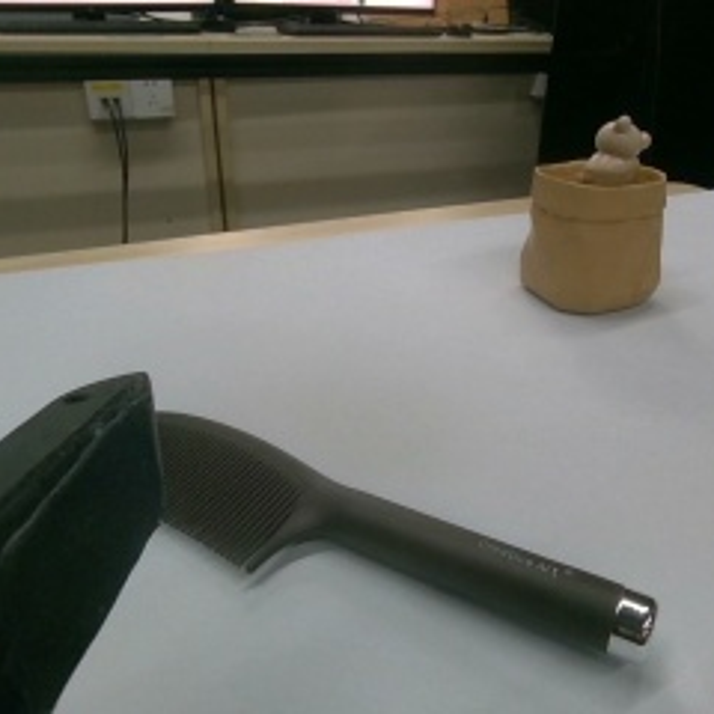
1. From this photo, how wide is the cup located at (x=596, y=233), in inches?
Something like 2.9 in.
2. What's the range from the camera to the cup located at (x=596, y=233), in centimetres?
About 36.1 cm from the camera.
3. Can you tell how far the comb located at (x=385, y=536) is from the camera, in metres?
The comb located at (x=385, y=536) sits about 0.210 m away.
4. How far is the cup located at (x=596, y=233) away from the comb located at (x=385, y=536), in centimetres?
Looks like 23.0 cm.
